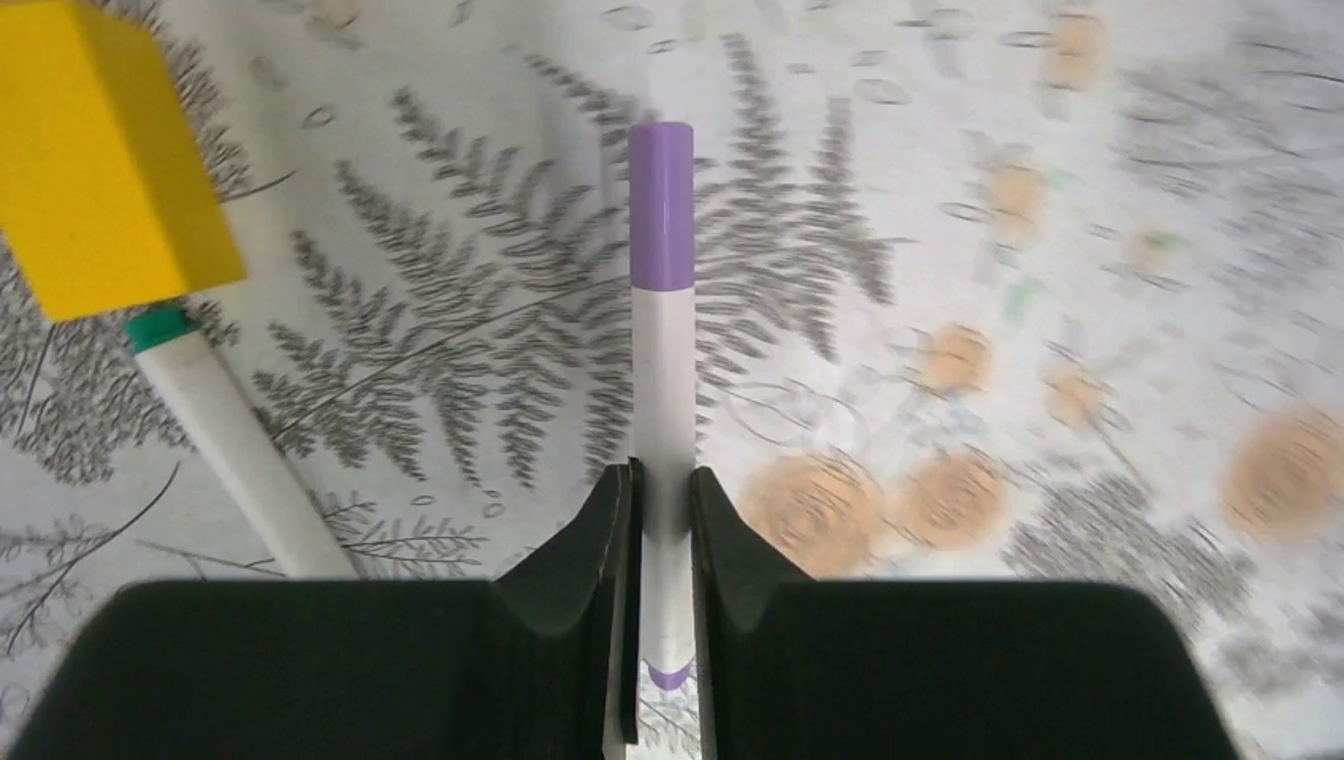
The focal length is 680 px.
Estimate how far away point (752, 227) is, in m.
0.159
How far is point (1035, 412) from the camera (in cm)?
18.2
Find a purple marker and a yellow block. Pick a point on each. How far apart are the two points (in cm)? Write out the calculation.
Purple marker: at (660, 141), depth ≈ 12.4 cm
Yellow block: at (114, 225), depth ≈ 11.7 cm
Gap across the image ≈ 9.6 cm
Depth gap = 12.4 - 11.7 = 0.7 cm
Total distance = √(gap across the image² + depth gap²) = √(9.6² + 0.7²) = 9.6 cm
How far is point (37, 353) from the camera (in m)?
0.144
